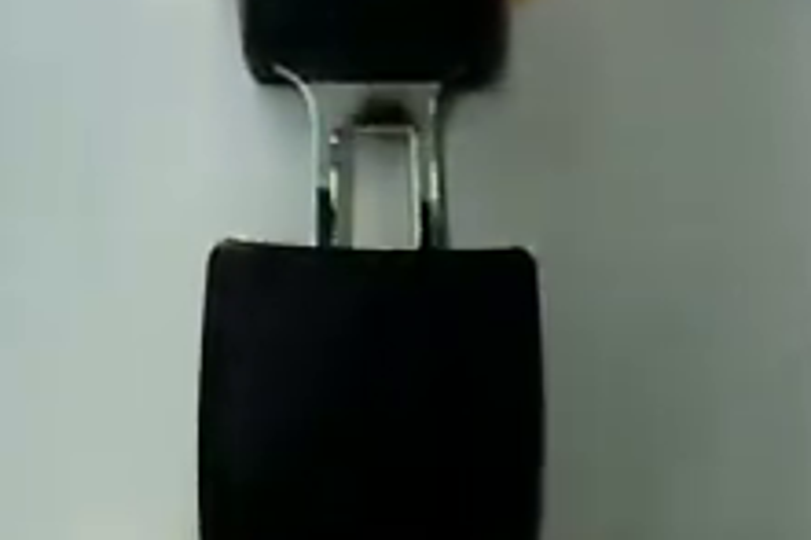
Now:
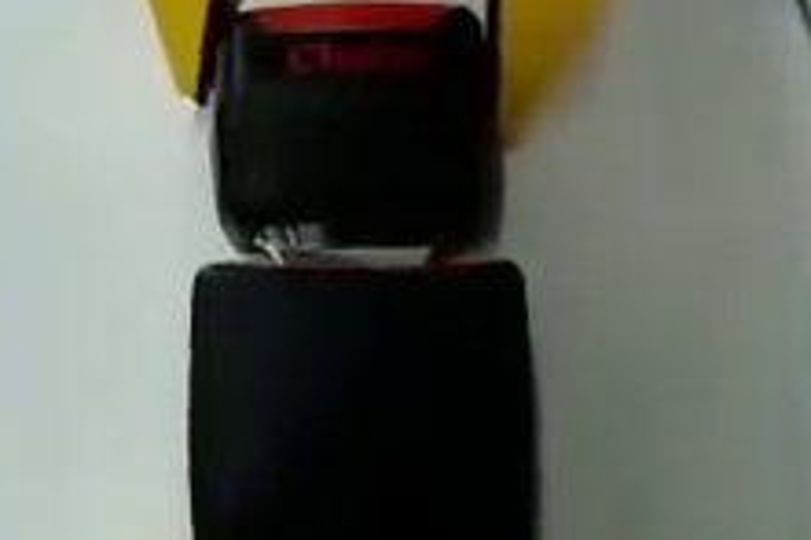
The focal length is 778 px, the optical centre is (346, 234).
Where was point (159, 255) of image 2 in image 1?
[164, 234]
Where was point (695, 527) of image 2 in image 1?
[698, 524]
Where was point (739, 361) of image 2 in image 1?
[749, 359]
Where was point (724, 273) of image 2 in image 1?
[738, 268]
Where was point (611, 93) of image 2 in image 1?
[630, 78]
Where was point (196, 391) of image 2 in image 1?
[204, 386]
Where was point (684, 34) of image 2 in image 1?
[706, 19]
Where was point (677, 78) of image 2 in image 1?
[697, 65]
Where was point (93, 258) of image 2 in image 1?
[96, 236]
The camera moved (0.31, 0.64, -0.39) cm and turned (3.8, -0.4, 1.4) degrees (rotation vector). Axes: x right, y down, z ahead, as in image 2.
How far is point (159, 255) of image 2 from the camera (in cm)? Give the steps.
Match in image 1: (164, 234)
Lens distortion: small
Without the rotation = (164, 234) rotated by (-3.8, 0.4, -1.4) degrees = (170, 290)
Disparity in y = 290 - 255 = 35 px
Pixels from centre = 290 - 234 = 56 px
Depth = (focal length · move down - pixels from centre · move ahead) / disparity = (778 · 0.64 - 56 · (-0.39)) / 35 = (497.92 - (-21.84)) / 35 = 519.76 / 35 = 14.9 cm
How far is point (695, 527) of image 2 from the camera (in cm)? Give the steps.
Match in image 1: (698, 524)
Lens distortion: too large to triangulate
Depth by eye ≈ 12.7 cm
